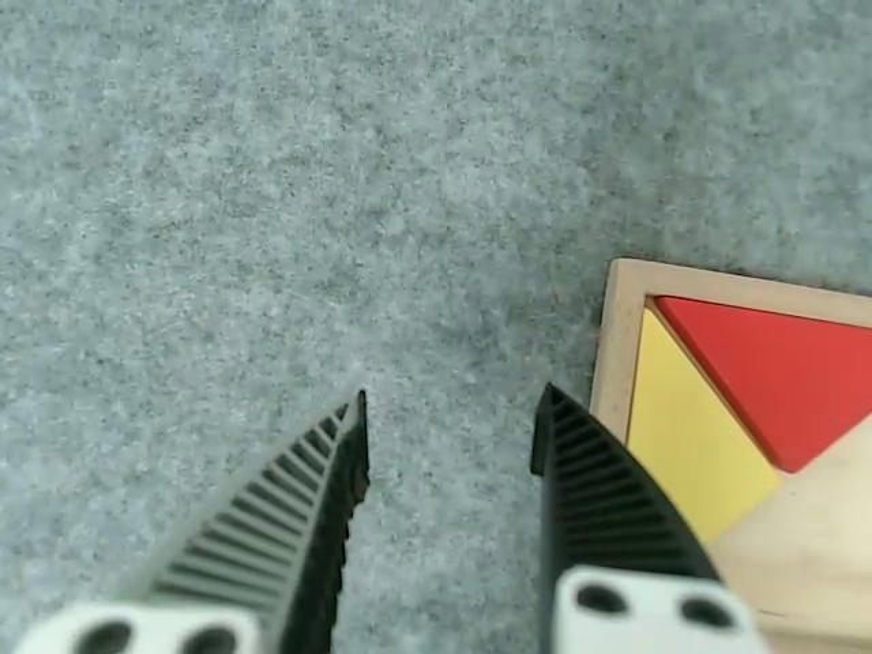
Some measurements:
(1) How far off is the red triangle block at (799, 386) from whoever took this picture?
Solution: around 192 mm
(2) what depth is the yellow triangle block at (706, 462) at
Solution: around 190 mm
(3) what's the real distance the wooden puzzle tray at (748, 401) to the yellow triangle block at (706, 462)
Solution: around 23 mm
